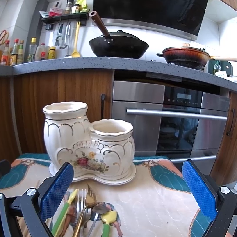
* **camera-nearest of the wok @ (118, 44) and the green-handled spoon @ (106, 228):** green-handled spoon
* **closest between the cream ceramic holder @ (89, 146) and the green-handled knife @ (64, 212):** green-handled knife
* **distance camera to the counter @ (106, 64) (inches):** 17.5
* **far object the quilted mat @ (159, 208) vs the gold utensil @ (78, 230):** quilted mat
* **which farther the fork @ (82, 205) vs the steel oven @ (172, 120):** steel oven
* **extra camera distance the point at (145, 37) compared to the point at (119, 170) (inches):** 28.5
